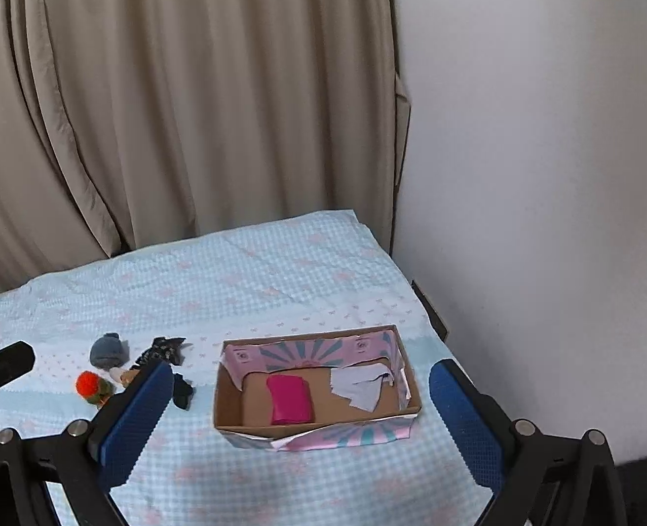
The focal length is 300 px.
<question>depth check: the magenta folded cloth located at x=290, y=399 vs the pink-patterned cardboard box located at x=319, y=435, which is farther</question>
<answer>It would be the magenta folded cloth.</answer>
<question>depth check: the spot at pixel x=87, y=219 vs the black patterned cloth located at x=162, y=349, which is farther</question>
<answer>It would be the spot at pixel x=87, y=219.</answer>
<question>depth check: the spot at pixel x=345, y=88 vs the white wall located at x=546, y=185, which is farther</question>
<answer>It would be the spot at pixel x=345, y=88.</answer>
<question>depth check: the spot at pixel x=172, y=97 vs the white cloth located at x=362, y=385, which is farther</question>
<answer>It would be the spot at pixel x=172, y=97.</answer>
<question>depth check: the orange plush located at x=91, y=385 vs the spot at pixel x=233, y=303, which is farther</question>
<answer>It would be the spot at pixel x=233, y=303.</answer>
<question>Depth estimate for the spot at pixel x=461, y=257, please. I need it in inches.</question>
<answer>29.5 inches.</answer>
